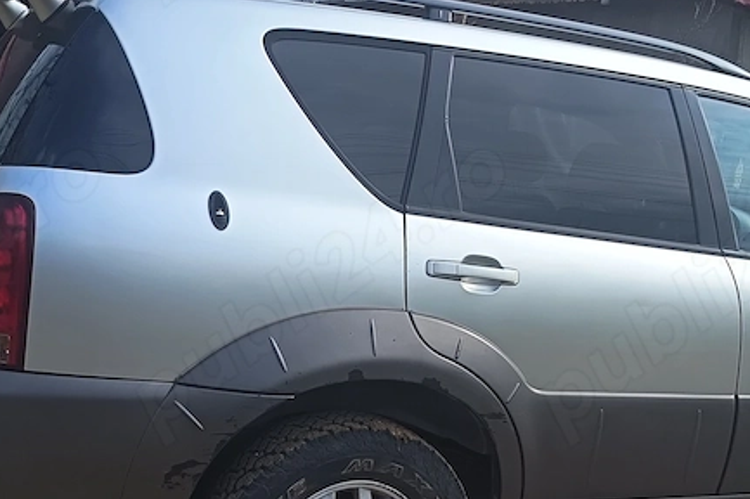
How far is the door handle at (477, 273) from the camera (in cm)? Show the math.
Edges: (425, 266), (518, 277)
Real span ≈ 23.6 cm
Span in pixels = √((518 − 425)² + (277 − 266)²) = 94 px
Focal length ≈ 1200 px
Distance from the camera = focal length × real span ÷ span in pixels = 1200 × 23.6 ÷ 94 = 301.3 cm
